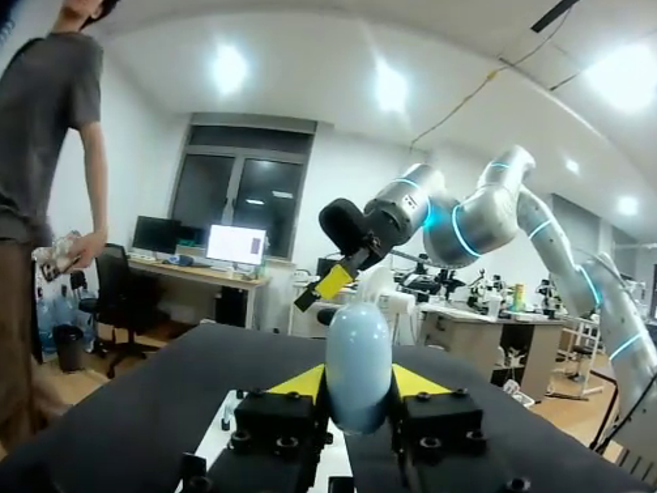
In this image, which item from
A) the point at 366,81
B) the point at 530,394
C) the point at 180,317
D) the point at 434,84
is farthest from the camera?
the point at 180,317

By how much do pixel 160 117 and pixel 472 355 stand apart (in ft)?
12.321

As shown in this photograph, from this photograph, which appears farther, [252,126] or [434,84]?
[252,126]

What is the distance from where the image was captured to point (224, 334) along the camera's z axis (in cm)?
62.0

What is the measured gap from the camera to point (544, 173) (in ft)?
8.056

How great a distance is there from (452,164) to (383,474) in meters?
2.969

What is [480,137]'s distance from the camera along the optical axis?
230.9 cm

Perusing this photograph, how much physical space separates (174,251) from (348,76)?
84.97 inches

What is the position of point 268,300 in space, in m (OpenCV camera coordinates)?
(-0.592, 0.514, 2.607)

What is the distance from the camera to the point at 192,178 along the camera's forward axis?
2.928 m

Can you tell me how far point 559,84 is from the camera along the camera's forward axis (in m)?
1.200

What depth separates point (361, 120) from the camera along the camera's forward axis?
8.646ft

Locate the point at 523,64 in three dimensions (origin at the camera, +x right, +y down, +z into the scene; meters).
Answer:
(1.281, -1.302, 1.225)

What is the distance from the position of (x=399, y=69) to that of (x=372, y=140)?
47.13 inches

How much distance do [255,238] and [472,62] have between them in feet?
7.330

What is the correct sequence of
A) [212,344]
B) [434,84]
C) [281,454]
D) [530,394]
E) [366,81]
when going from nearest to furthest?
[281,454] < [212,344] < [530,394] < [434,84] < [366,81]

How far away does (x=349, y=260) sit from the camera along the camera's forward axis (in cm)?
32.4

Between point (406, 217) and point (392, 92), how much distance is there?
208.2 centimetres

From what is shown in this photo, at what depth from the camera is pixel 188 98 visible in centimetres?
241.1

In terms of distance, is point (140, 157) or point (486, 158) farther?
point (486, 158)

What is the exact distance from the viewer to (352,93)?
7.147 feet

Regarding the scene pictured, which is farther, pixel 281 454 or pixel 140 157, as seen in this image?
pixel 140 157

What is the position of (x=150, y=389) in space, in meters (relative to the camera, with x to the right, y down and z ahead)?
(-0.258, 0.192, 0.290)
